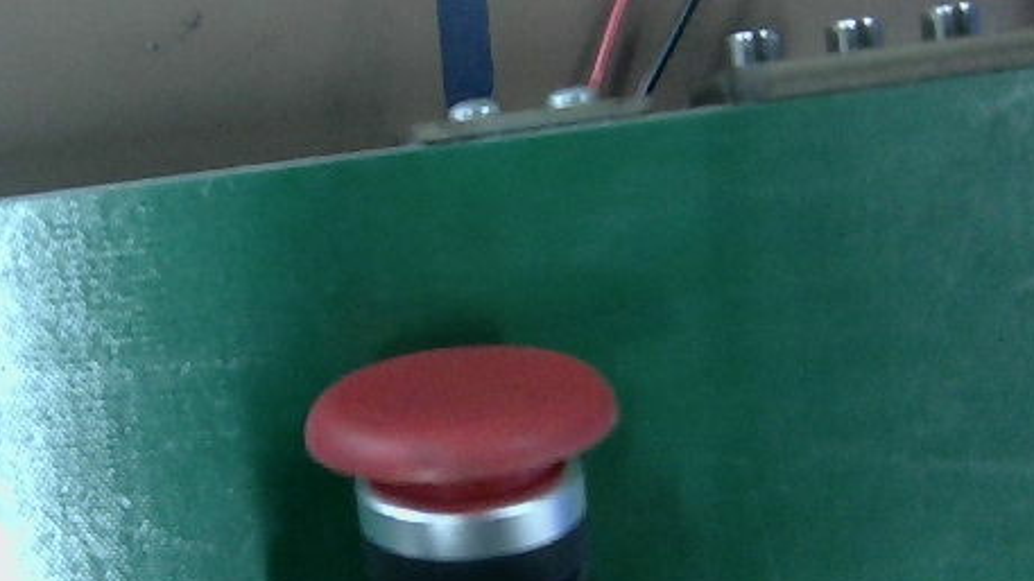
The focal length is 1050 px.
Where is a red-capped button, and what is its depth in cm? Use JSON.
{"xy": [458, 428], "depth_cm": 13.3}
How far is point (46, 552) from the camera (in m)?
0.160
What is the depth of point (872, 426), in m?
0.154
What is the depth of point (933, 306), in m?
0.151
